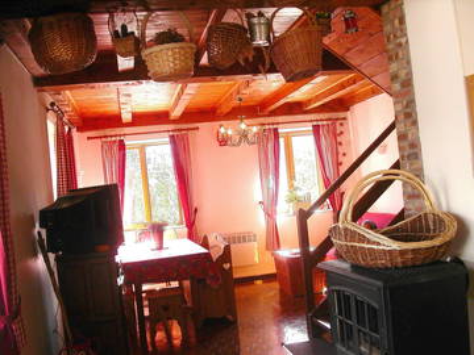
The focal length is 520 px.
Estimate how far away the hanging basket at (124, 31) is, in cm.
315.0
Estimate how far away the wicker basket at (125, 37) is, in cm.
315.0
